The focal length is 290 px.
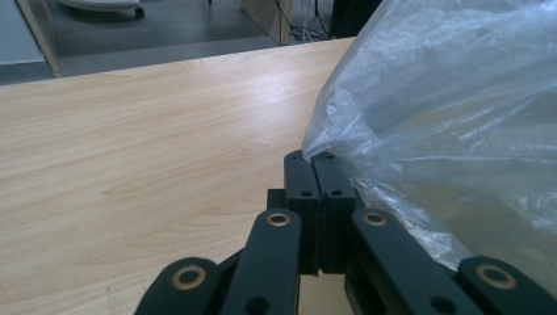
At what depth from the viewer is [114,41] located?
145.5 cm

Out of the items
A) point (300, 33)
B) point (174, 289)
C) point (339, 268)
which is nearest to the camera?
point (174, 289)

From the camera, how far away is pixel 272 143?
0.306 m

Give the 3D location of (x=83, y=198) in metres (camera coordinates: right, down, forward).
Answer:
(-0.158, 0.033, 0.228)

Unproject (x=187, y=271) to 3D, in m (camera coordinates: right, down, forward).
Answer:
(-0.019, 0.023, 0.058)

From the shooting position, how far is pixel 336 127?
0.109m

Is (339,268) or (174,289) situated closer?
(174,289)

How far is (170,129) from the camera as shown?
0.971 ft

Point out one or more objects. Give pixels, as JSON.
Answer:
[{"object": "bag", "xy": [447, 118]}]

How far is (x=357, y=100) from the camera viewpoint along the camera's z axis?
111mm

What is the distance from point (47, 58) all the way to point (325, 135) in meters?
1.485

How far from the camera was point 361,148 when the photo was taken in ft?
0.356

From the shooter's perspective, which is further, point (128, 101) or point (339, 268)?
point (128, 101)

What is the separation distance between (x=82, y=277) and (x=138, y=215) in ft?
0.177

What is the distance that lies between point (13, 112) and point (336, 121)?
0.328 meters

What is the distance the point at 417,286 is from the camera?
5.0 cm

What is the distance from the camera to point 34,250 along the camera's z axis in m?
0.197

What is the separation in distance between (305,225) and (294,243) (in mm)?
18
